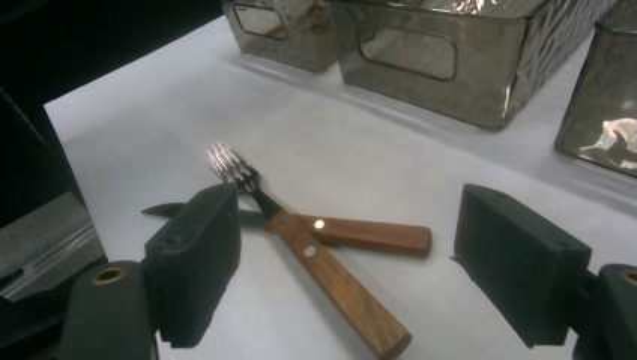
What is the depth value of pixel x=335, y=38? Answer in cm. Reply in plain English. Pixel x=335, y=38 sits 27.4 cm from the camera.
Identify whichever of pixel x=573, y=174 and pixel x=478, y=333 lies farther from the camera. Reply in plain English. Between pixel x=478, y=333 and pixel x=573, y=174, the one that lies farther from the camera is pixel x=573, y=174.
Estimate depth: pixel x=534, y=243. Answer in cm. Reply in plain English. The camera is separated from pixel x=534, y=243 by 6.8 cm.
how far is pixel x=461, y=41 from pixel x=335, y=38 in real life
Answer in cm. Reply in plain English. Between pixel x=335, y=38 and pixel x=461, y=41, the distance is 11.3 cm.
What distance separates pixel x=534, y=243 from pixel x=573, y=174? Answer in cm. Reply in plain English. distance from pixel x=534, y=243 to pixel x=573, y=174 is roughly 15.7 cm
